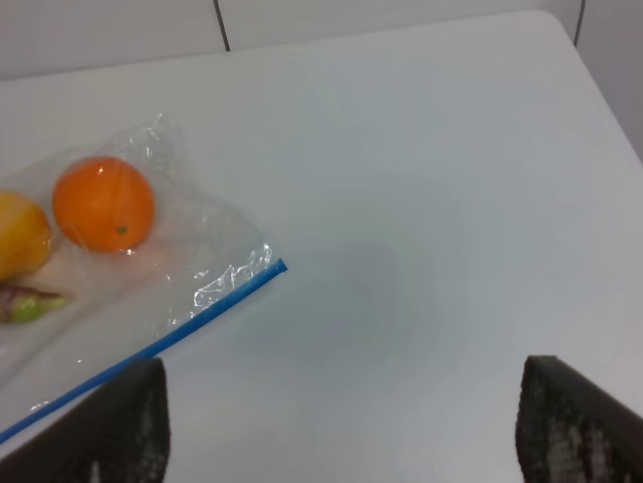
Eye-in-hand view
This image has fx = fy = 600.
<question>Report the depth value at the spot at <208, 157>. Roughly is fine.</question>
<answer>About 54 centimetres.</answer>
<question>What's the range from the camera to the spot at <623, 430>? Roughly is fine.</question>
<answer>About 9 centimetres.</answer>
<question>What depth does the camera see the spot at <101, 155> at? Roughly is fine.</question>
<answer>About 56 centimetres.</answer>
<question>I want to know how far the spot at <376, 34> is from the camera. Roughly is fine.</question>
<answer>About 64 centimetres.</answer>
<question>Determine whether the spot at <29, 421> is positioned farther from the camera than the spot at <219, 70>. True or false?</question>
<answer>False.</answer>
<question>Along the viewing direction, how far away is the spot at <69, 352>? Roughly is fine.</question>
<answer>About 42 centimetres.</answer>
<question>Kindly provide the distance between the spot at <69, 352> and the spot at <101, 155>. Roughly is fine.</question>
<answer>About 21 centimetres.</answer>
